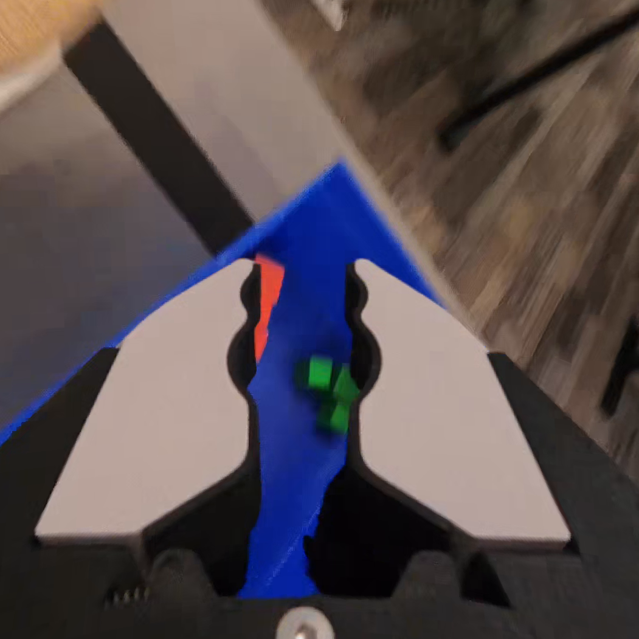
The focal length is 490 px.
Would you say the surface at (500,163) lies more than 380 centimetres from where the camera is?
Nope.

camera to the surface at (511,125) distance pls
The surface at (511,125) sits about 202.0 centimetres away.

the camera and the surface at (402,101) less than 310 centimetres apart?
Yep.

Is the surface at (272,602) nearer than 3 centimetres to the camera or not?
Nope.

